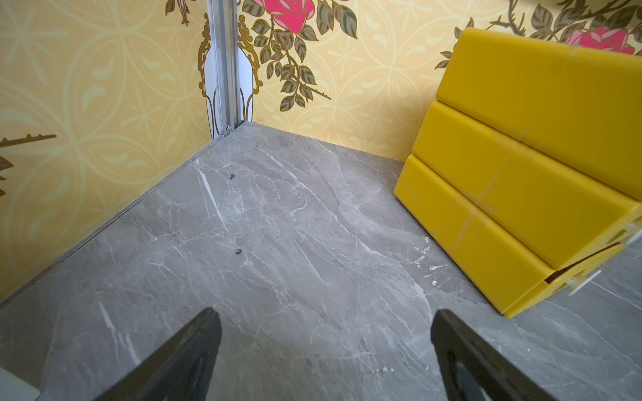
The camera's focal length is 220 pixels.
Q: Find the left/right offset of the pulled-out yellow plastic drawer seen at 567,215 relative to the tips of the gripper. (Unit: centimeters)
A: 20.1 centimeters right, roughly.
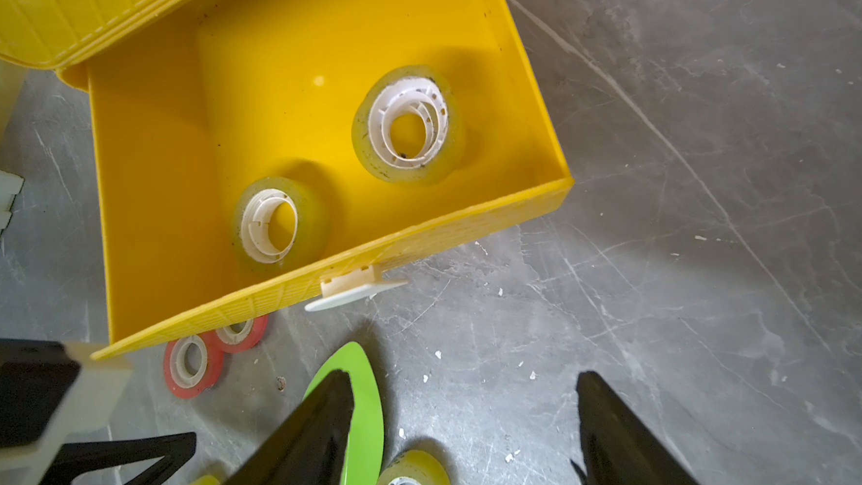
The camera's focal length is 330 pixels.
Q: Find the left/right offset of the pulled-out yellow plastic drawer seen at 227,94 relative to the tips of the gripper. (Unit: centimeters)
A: 14.1 centimeters left, roughly.
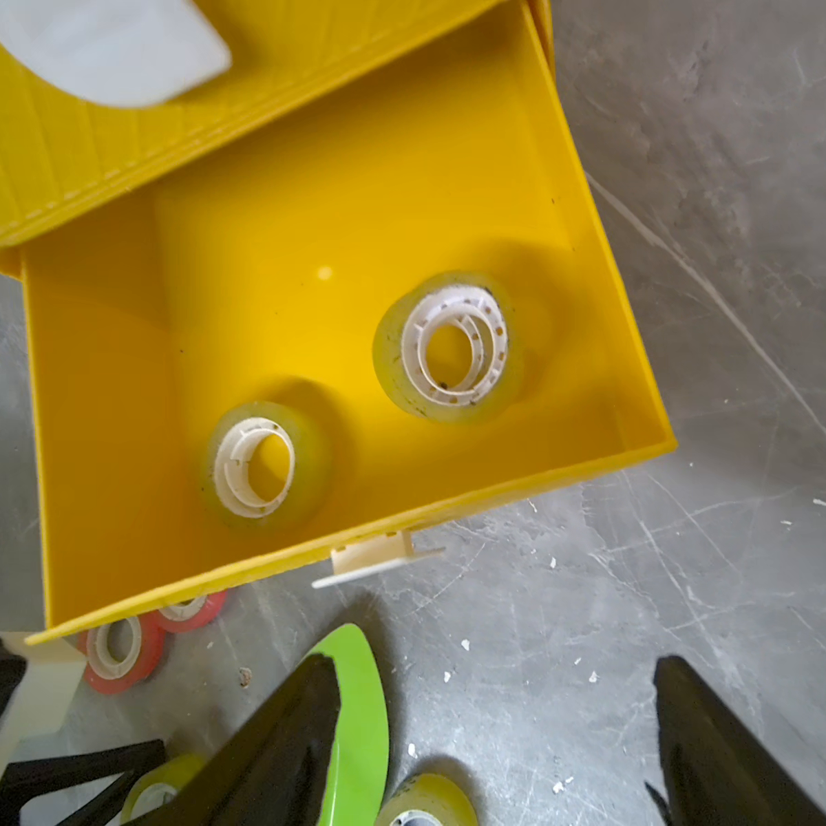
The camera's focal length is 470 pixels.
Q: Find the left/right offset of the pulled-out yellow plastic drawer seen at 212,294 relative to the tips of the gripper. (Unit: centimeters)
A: 12.3 centimeters left, roughly.
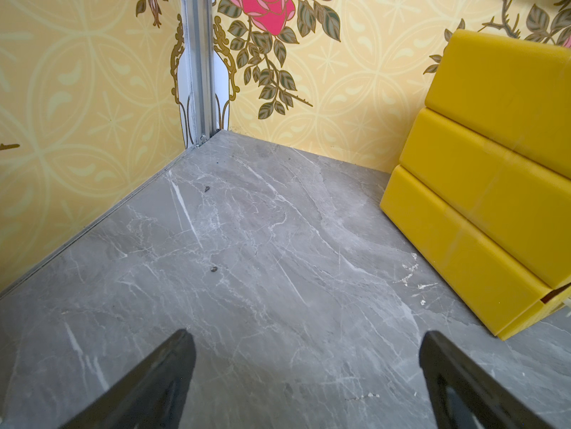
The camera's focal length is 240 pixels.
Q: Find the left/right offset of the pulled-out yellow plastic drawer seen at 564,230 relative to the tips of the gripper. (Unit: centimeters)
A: 20.1 centimeters right, roughly.
